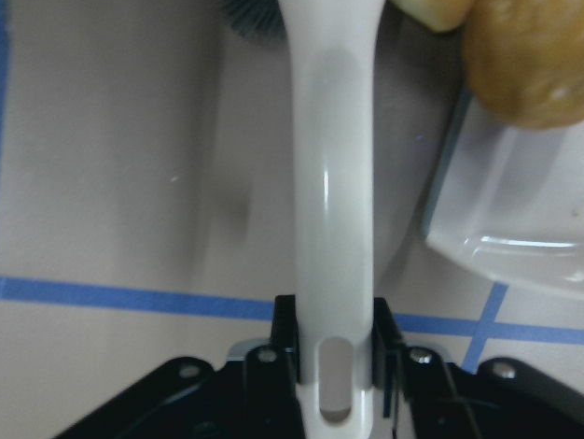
Which is nearer to us in this shot, the spot at pixel (492, 105) or the spot at pixel (542, 398)? Answer in a sentence. -> Between the spot at pixel (492, 105) and the spot at pixel (542, 398), the one more in the foreground is the spot at pixel (542, 398).
camera to the spot at pixel (249, 321) distance pls
Answer in a sentence. -> The distance from the camera to the spot at pixel (249, 321) is 8.0 inches.
Need depth of the spot at pixel (109, 266) from the camera. Answer in a sentence. -> Seen from the camera, the spot at pixel (109, 266) lies at a depth of 7.0 inches.
